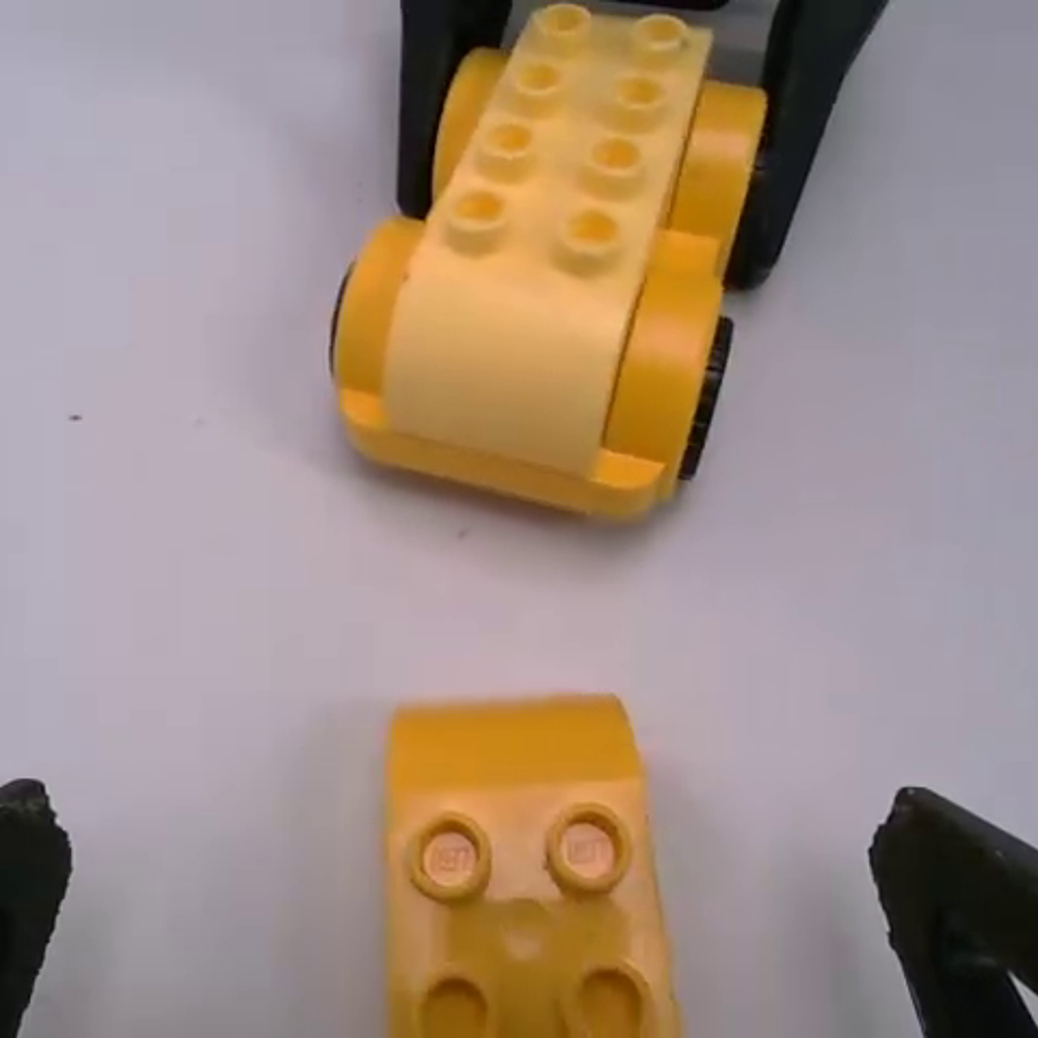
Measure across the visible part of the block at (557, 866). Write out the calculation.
Real span ≈ 3.1 cm
Edge pixels: (386, 869), (654, 865)
Apparent span = √((654 − 386)² + (869 − 865)²) = 268 px
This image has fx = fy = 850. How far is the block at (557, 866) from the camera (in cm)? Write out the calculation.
Distance from the camera = focal length × real span / apparent span = 850 × 3.1 / 268 = 9.8 cm
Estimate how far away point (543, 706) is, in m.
0.12
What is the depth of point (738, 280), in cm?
16.1
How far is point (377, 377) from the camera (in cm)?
12.4
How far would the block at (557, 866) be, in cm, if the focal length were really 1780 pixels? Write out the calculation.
Distance from the camera = focal length × real span / apparent span = 1780 × 3.1 / 268 = 20.6 cm
